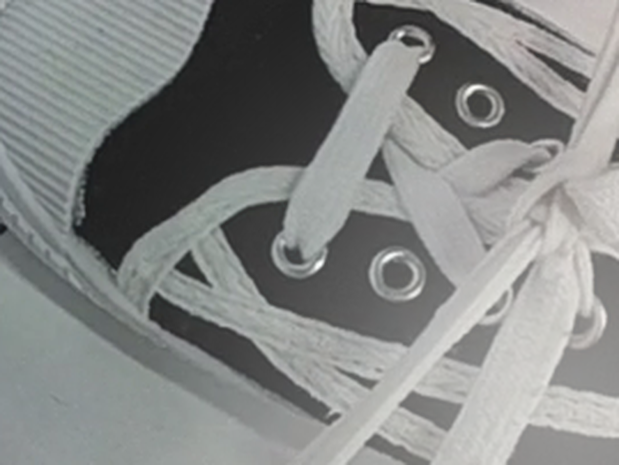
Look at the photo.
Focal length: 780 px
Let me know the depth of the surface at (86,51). 13.8 centimetres
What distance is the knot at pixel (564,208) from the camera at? 9.9 centimetres
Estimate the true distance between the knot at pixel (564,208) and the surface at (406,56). 4.8 centimetres
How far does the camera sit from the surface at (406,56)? 13.6 centimetres
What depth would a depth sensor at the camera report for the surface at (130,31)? 14.0 centimetres
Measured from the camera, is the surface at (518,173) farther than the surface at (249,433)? no
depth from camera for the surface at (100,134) 13.3 centimetres
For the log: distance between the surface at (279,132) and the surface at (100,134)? 3.2 centimetres
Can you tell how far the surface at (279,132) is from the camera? 13.2 centimetres
